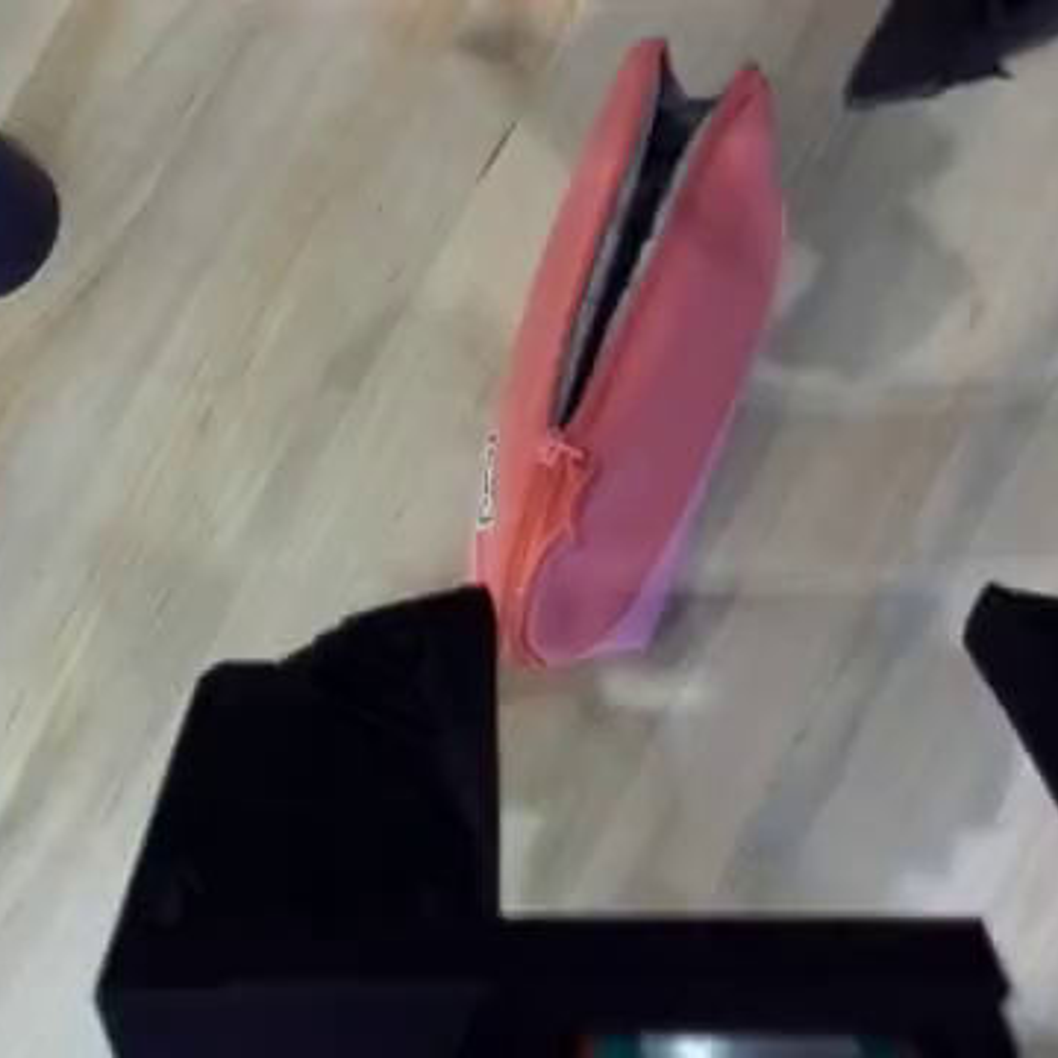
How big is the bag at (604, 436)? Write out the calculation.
True size ≈ 20.7 cm
Edge pixels: (530, 662), (717, 99)
Apparent size = √((717 − 530)² + (662 − 99)²) = 593 px
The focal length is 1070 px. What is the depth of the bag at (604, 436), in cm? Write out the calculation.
Depth = focal length × true size / apparent size = 1070 × 20.7 / 593 = 37.4 cm
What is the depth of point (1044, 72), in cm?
43.4
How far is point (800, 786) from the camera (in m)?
0.411
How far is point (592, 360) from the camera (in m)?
0.358
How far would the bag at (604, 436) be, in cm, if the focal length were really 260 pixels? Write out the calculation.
Depth = focal length × true size / apparent size = 260 × 20.7 / 593 = 9.1 cm
